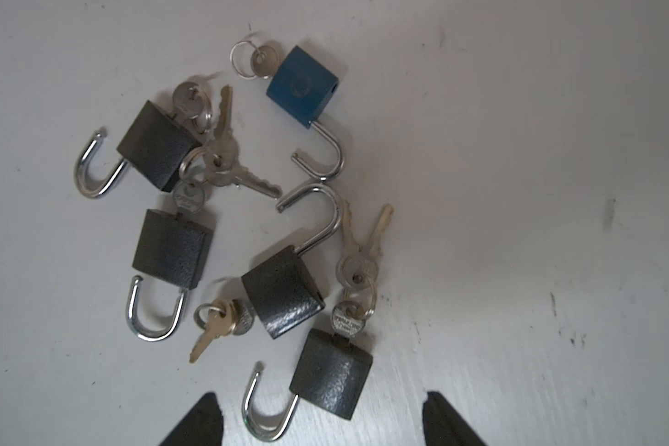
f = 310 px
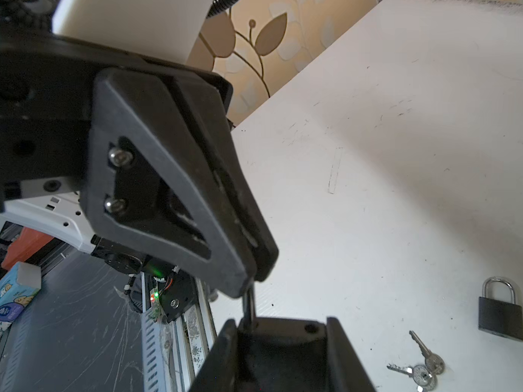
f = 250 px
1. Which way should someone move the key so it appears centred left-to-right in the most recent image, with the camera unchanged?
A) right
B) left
B) left
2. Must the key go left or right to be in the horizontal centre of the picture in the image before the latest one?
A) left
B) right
B) right
